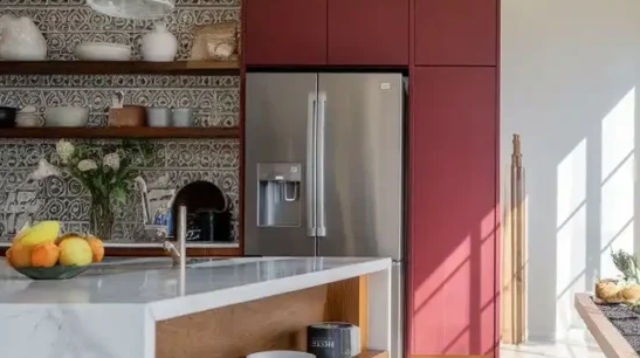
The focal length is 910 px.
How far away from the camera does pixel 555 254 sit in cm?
663

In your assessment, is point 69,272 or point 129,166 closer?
point 69,272

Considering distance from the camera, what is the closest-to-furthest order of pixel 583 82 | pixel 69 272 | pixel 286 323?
pixel 69 272, pixel 286 323, pixel 583 82

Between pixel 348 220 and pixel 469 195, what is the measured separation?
0.79 metres

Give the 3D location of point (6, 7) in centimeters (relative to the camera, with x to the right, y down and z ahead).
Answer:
(-208, -115, 640)

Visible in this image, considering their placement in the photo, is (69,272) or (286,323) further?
(286,323)

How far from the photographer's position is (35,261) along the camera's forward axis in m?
2.42

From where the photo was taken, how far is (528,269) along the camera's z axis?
6.66 metres

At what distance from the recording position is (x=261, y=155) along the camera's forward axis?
557cm

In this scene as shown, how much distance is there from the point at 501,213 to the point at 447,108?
0.94m

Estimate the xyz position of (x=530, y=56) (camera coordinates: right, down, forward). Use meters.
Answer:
(1.57, -0.92, 6.68)

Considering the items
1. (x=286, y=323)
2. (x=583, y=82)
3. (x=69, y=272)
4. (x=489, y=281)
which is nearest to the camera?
(x=69, y=272)

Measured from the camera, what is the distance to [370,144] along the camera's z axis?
5441 mm

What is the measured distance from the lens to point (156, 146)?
622 cm

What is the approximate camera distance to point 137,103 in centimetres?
628

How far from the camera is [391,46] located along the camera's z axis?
566cm

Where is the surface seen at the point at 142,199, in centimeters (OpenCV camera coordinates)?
(-115, 14, 615)

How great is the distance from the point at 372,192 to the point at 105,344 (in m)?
3.63

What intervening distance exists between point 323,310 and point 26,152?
11.8 feet

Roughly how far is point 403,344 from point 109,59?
8.44ft

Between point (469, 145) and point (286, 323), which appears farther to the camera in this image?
point (469, 145)

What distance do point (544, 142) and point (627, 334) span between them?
2877 mm

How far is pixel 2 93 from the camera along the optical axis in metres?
6.40
